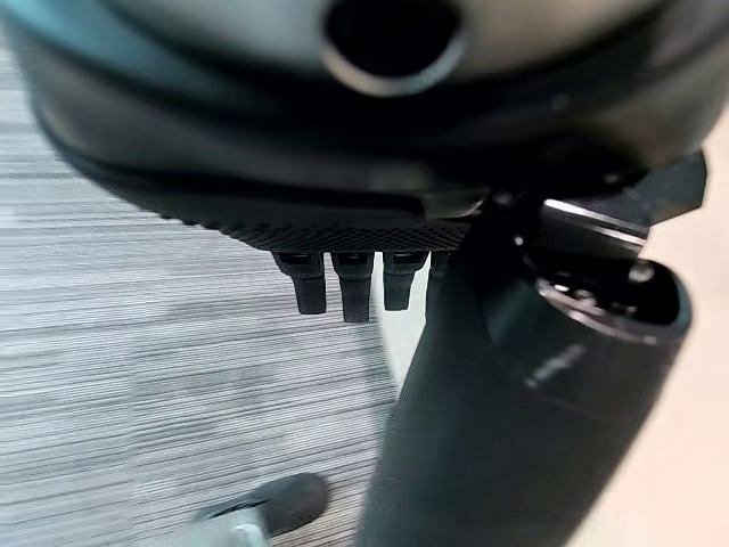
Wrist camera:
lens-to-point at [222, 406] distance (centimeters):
54.8
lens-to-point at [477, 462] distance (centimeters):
7.2
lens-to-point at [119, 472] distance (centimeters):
49.6
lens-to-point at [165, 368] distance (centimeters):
54.1
